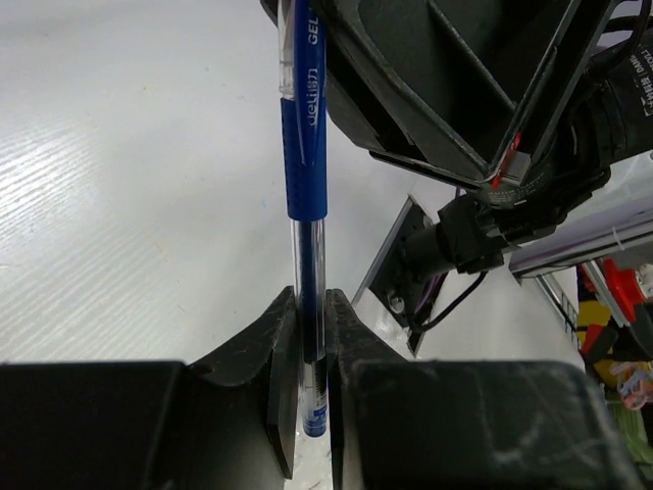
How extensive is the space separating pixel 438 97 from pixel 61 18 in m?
0.349

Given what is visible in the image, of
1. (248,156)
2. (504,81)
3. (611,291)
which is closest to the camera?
(504,81)

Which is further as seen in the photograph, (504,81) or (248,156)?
(248,156)

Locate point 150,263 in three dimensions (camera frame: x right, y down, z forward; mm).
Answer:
(-134, 10, 297)

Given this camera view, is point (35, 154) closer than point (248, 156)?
Yes

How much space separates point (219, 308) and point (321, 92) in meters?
0.262

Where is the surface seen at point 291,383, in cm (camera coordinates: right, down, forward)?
(-1.0, 3.6, 10.9)

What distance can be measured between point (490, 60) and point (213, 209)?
0.278m

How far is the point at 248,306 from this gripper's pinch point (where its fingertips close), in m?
0.206

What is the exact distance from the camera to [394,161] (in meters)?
0.155

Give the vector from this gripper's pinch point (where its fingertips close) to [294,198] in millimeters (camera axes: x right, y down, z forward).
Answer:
(-3, -30, -47)

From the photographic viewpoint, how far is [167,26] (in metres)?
0.388

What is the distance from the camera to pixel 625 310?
1277mm

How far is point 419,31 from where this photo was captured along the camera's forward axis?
0.311 feet

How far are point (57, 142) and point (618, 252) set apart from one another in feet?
2.688

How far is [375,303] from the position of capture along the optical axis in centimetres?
45.8

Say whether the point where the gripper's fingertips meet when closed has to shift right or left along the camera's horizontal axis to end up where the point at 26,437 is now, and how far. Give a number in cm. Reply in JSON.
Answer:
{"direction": "left", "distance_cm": 1.8}

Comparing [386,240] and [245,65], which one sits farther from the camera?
[386,240]

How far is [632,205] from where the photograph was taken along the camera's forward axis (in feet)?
2.208

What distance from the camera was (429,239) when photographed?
0.489m

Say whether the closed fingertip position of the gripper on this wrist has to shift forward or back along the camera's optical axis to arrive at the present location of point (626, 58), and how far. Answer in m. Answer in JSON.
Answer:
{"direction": "forward", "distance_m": 0.030}

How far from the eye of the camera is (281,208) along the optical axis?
41.0 cm

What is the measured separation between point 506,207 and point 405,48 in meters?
0.185

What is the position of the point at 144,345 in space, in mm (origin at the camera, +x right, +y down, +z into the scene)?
(-128, 66, 275)

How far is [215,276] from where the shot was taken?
1.088 ft

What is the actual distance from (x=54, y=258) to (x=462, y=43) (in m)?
0.267

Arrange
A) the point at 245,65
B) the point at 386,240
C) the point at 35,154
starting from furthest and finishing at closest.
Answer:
the point at 386,240
the point at 245,65
the point at 35,154
